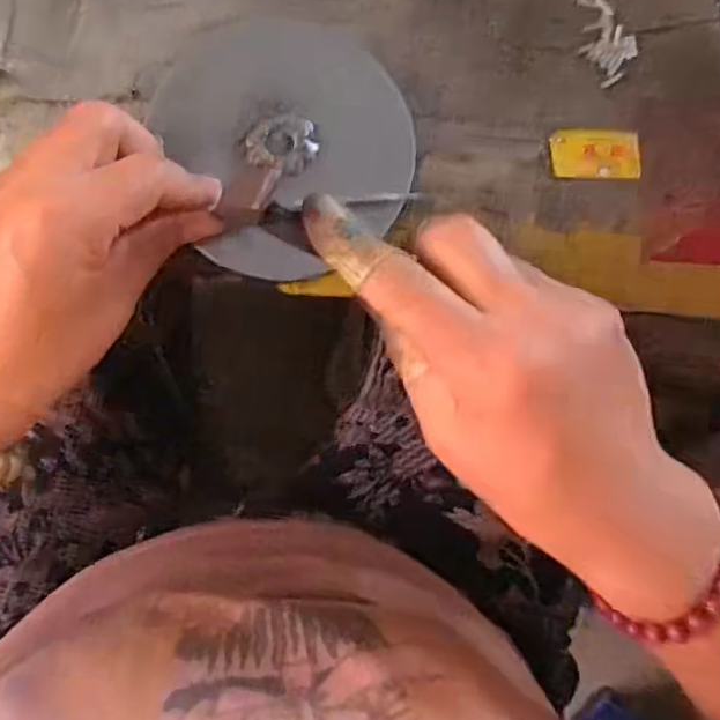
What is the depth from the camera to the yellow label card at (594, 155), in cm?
33.3
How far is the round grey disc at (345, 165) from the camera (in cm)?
31.7
